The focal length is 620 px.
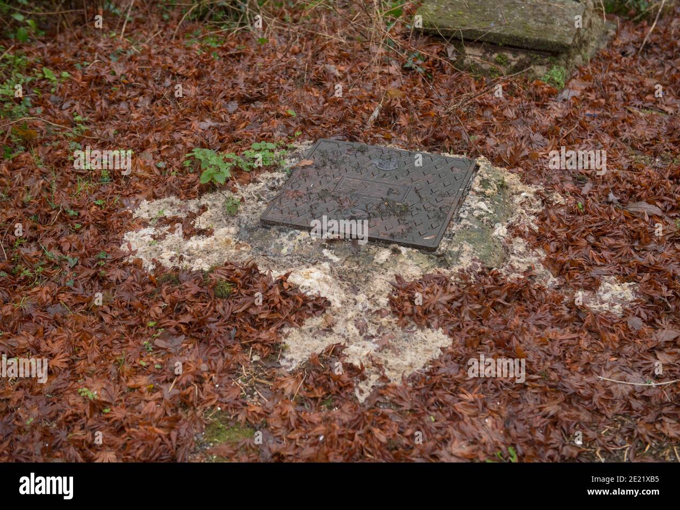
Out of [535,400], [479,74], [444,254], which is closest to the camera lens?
[535,400]

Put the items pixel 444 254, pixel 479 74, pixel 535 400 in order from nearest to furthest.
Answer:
pixel 535 400 < pixel 444 254 < pixel 479 74

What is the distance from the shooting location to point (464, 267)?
407 cm

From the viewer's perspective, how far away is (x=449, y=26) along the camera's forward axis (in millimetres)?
6095

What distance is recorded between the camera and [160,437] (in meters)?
3.18

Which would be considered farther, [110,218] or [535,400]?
[110,218]

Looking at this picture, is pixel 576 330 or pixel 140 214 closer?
pixel 576 330

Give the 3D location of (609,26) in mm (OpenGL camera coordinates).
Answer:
(3163, 2672, -7250)

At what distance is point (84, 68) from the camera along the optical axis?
6473 mm

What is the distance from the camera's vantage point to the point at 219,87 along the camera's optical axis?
234 inches

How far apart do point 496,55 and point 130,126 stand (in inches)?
140

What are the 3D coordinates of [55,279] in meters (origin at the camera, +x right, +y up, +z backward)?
(-1.92, -0.17, -4.17)

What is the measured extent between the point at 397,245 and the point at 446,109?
6.45ft

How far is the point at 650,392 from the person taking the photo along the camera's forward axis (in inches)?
133

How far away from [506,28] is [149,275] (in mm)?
4158

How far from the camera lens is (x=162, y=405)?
3343 mm

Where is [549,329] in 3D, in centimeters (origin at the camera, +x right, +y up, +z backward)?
(125, -45, -369)

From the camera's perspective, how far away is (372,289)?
12.9 feet

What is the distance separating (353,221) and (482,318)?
1117 millimetres

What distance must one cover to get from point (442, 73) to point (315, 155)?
1960 mm

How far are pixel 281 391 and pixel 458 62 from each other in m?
4.15

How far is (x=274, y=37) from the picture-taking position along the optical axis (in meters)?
6.73

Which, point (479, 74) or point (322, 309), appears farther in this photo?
point (479, 74)
